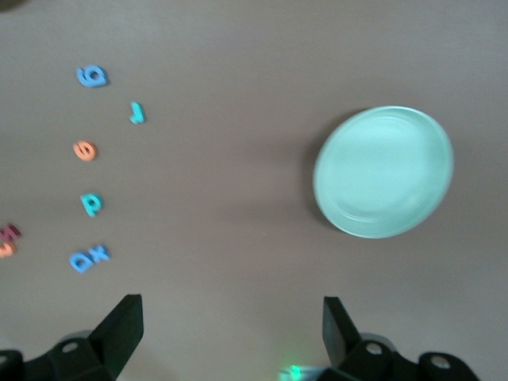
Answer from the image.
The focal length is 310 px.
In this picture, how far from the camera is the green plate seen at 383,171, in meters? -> About 0.456m
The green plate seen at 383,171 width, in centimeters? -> About 20.0cm
